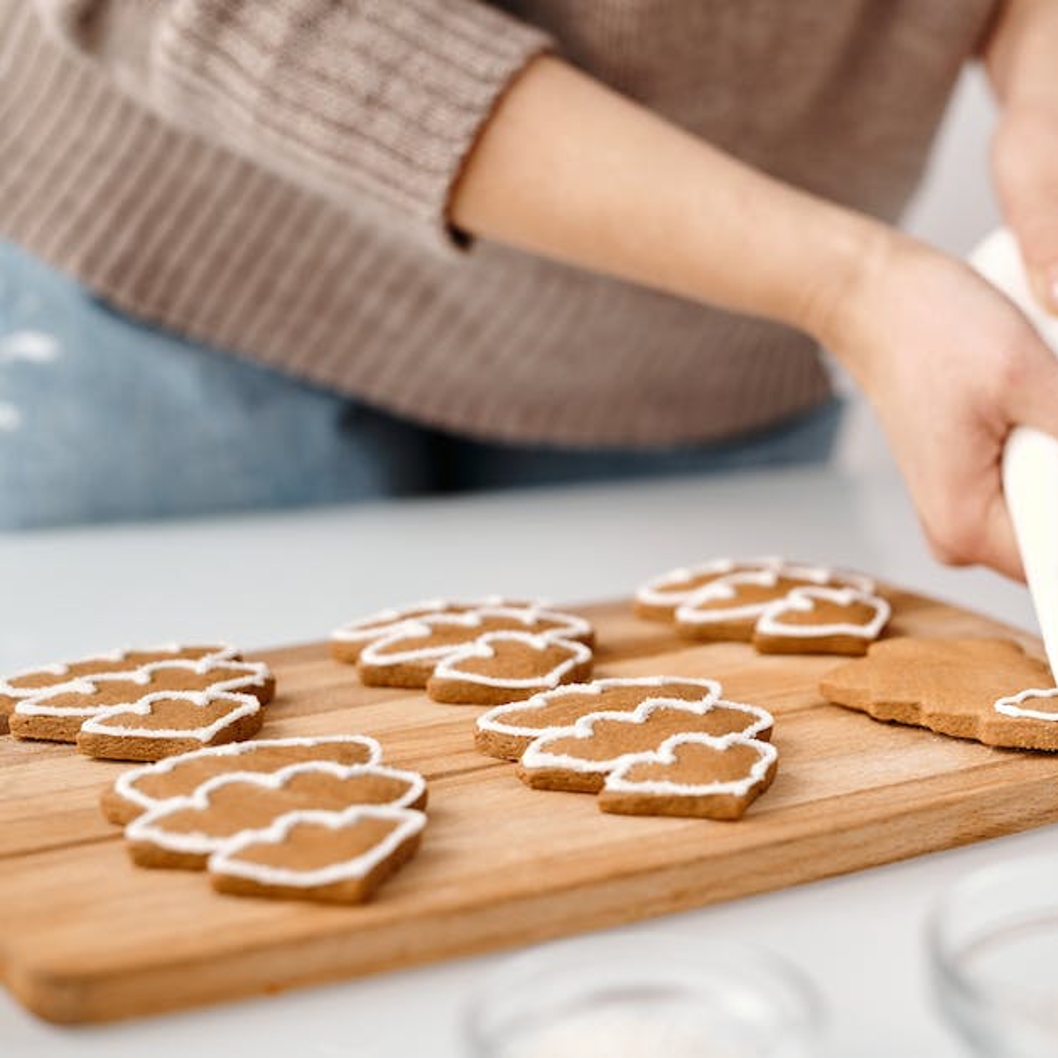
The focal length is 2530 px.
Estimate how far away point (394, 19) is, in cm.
98.5
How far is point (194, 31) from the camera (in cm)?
97.2
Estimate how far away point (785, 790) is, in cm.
79.5
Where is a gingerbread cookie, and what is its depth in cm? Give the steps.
Location: (260, 805)
Edges: (129, 839), (419, 775)
Size in pixels = sqrt((419 - 129)^2 + (839 - 775)^2) = 297 px
Real size ≈ 8.9 cm
Depth = focal length * real size / size in pixels = 2530 * 8.9 / 297 = 75.8 cm
